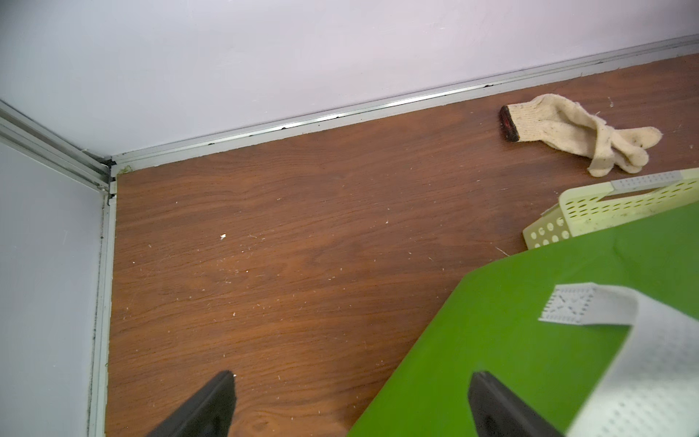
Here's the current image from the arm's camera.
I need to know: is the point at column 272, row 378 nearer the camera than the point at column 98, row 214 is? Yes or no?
yes
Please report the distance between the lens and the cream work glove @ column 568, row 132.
379 millimetres
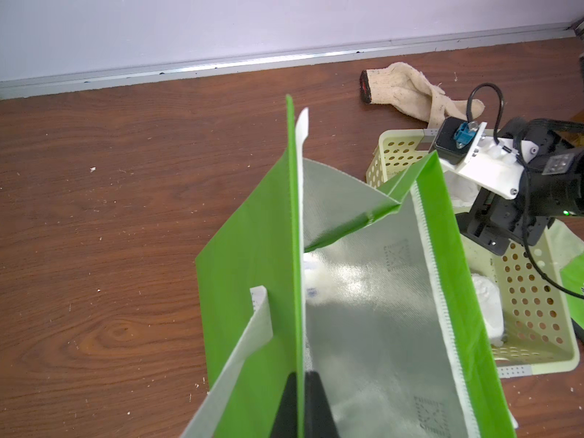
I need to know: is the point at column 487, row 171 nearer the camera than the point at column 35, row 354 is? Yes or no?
yes
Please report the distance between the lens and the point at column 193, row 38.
437 millimetres
